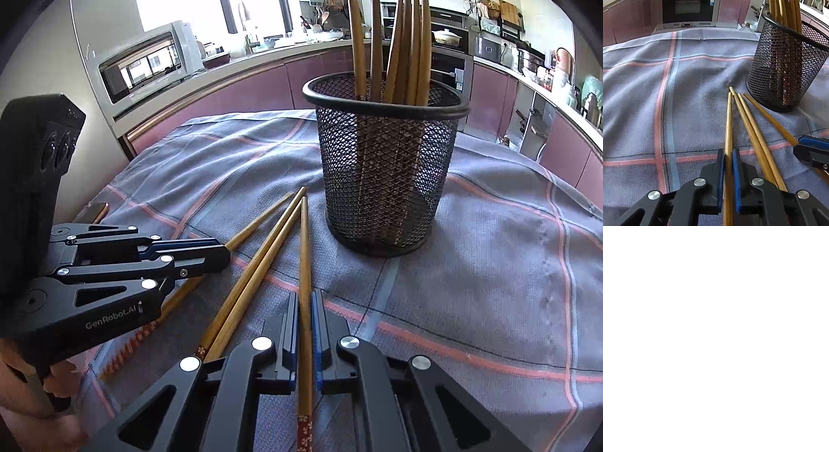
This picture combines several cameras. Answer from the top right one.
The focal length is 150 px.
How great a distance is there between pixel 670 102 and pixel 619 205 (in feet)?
0.375

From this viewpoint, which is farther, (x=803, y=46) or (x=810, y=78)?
(x=810, y=78)

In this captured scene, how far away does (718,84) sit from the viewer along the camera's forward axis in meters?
0.178

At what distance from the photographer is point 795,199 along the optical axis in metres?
0.059

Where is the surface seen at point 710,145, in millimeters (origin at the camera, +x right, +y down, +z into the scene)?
(-5, 29, 131)

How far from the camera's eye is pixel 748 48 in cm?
24.3

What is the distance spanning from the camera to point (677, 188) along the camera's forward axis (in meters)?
0.104

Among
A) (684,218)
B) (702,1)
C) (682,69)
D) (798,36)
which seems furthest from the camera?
(702,1)

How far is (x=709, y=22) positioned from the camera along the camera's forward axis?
2.002 metres

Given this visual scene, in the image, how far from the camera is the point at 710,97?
0.540ft

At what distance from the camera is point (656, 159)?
11.6cm

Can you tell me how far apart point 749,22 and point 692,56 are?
197.8cm

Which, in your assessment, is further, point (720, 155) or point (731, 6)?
point (731, 6)

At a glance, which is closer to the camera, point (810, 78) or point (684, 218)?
point (684, 218)

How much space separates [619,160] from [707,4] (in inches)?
91.12

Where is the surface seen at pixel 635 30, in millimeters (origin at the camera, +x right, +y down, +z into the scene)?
(-748, -746, 1056)

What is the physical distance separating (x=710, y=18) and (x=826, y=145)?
2.380m

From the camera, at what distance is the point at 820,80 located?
0.717 feet

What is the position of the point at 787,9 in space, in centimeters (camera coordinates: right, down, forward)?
(8.2, -12.5, 13.1)

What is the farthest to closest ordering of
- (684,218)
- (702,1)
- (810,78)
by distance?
1. (702,1)
2. (810,78)
3. (684,218)

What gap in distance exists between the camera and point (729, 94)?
16.9 cm

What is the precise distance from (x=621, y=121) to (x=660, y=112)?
4.5 cm

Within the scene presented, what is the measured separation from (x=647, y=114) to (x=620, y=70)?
0.335ft
